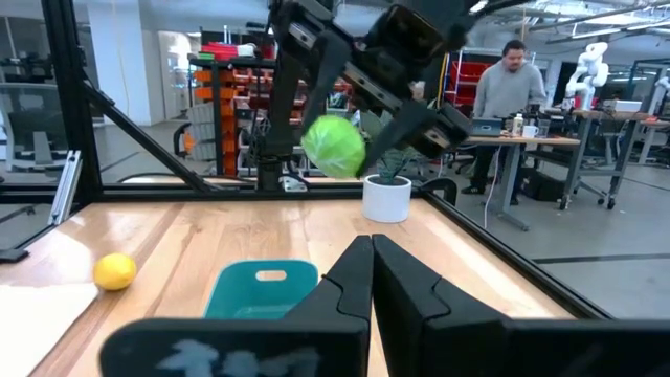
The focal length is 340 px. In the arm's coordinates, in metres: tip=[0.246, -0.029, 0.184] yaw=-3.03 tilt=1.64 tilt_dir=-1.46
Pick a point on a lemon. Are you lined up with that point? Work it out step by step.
Lemon: pixel (115, 268)
Spot straight below the gripper: below the picture
Offset right in the picture ≈ -0.264 m
Offset up in the picture ≈ 0.253 m
Picture right, in the arm's axes = (cos(yaw), sin(yaw)) = (cos(-3.03), sin(-3.03)) = (-0.994, -0.111)
Picture up, in the arm's axes = (-sin(yaw), cos(yaw)) = (0.111, -0.994)
Move = offset right × picture right + offset up × picture up = -0.264 × (-0.994, -0.111) + 0.253 × (0.111, -0.994) = (0.290, -0.222) m
Target = tip + move = (0.246, -0.029) + (0.290, -0.222) = (0.536, -0.251) m
Length of the move = √(0.290² + (-0.222)²) = 0.365 m
Lined up (within 0.02 m)? 0.365 ≥ 0.02, so no
